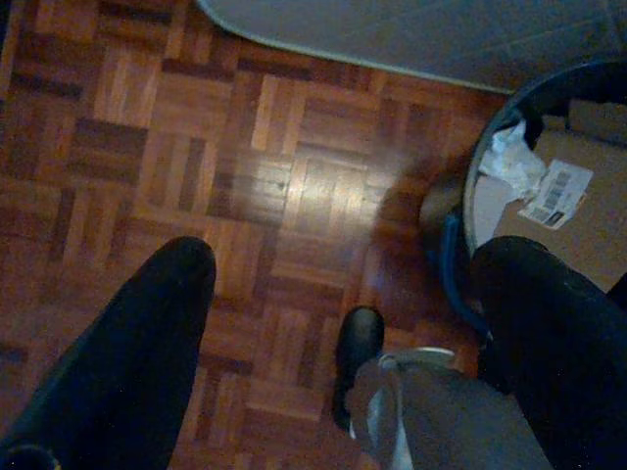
The spot at (x=338, y=322) sits 63.9 centimeters from the camera.
Between the spot at (x=335, y=251) and the bin at (x=533, y=185), the more distant from the lens is the spot at (x=335, y=251).
The camera's distance to the spot at (x=412, y=229) comes out to 63.9 centimeters.
Between the spot at (x=157, y=65) and the spot at (x=473, y=37), the one that lies farther from the camera is the spot at (x=157, y=65).
